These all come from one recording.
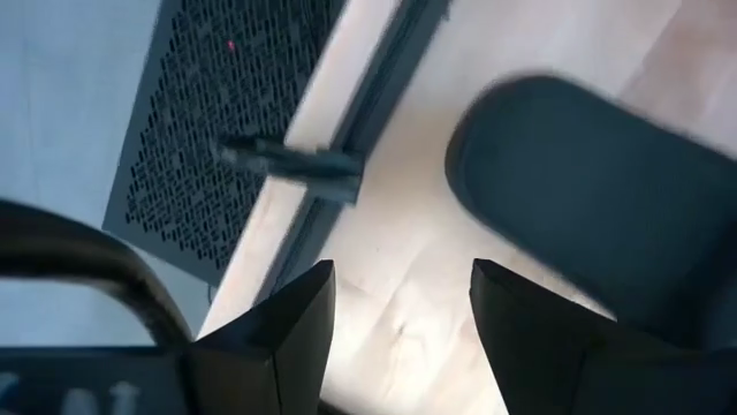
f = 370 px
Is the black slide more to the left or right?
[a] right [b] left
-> [a]
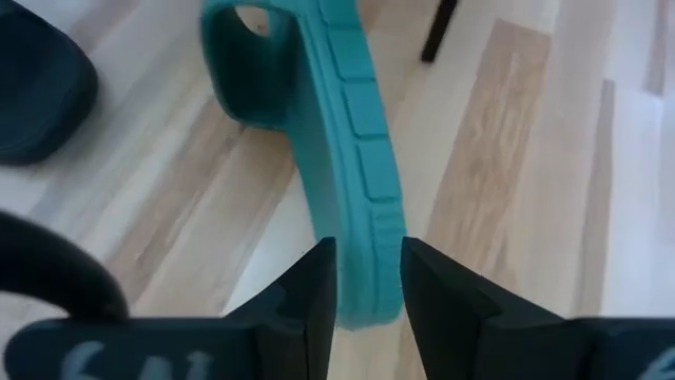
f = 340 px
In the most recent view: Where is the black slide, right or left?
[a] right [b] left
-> [b]
